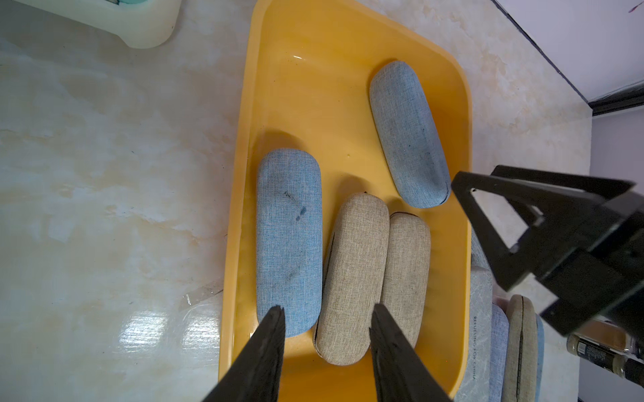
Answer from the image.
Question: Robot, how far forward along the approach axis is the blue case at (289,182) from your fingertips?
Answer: Depth-wise, along the approach, the blue case at (289,182) lies in front of the fingers by 0.116 m.

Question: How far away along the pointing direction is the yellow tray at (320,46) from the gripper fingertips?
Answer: The remaining forward travel before the fingers are even with the yellow tray is 0.212 m.

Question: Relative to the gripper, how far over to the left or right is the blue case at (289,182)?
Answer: To line the gripper up with the blue case at (289,182), it needs to move 0.029 m to the left.

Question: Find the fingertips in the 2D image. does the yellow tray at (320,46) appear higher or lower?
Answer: In the 2D image, the yellow tray at (320,46) appears higher than the fingertips.

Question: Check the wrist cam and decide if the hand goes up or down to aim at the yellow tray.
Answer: For the fingers to point right at the yellow tray, the wrist-cam view says move up.

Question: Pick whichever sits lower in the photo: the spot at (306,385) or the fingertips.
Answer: In the photo, the spot at (306,385) appears lower than the fingertips.

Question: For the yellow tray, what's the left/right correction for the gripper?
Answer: The left/right gap between the gripper fingers and the yellow tray measures 0.002 m to the left.

